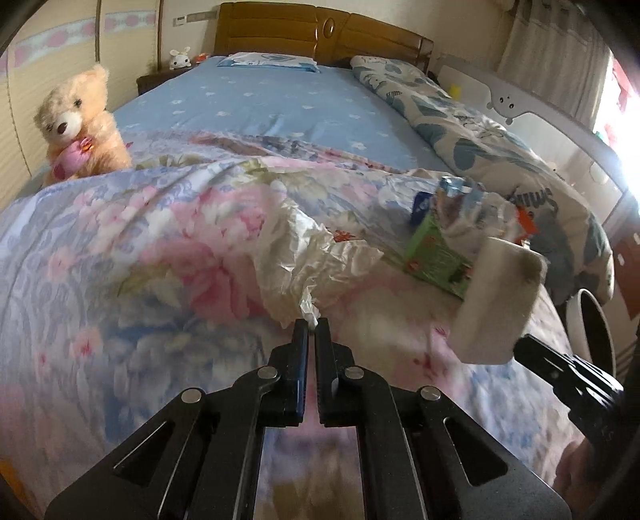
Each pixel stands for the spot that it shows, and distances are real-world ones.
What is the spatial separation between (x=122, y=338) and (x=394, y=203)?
0.904 ft

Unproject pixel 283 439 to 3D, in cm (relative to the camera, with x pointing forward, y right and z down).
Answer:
(10.6, -1.3, 9.3)

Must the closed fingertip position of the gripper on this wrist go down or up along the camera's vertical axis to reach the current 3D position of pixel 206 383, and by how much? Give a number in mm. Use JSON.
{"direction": "down", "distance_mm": 33}

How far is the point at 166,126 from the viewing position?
1.570ft

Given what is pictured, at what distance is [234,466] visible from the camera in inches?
1.57

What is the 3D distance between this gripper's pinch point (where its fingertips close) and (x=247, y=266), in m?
0.070

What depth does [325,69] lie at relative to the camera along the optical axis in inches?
52.79

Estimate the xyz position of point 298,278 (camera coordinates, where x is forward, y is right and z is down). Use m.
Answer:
(0.126, -0.005, 0.008)

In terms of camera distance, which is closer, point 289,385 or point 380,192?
point 289,385

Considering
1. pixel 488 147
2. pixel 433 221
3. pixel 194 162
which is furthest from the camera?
pixel 488 147

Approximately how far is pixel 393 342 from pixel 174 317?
0.476 feet

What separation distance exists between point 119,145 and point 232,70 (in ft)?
3.855

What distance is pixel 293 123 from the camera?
1.832 ft

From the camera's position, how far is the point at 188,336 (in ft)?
0.443

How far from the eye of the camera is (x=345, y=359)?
0.276 feet

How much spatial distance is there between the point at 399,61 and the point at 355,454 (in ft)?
7.279

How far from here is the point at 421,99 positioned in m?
0.803

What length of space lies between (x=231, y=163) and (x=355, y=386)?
25.8cm

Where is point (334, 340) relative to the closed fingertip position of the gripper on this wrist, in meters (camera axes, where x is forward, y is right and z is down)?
(0.019, 0.017, 0.014)

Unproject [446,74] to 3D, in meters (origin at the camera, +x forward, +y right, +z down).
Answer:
(1.278, 1.082, -1.473)

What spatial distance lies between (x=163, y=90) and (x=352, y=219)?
1.069 metres

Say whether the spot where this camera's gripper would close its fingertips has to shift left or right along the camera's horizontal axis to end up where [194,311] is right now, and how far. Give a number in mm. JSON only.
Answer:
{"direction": "left", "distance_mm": 73}

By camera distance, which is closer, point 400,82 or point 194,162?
point 194,162

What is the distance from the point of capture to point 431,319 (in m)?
0.168

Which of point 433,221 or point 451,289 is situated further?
point 451,289

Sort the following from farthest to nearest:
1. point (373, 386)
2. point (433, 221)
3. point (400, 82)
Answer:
point (400, 82), point (433, 221), point (373, 386)

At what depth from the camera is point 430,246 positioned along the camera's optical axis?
0.553 feet
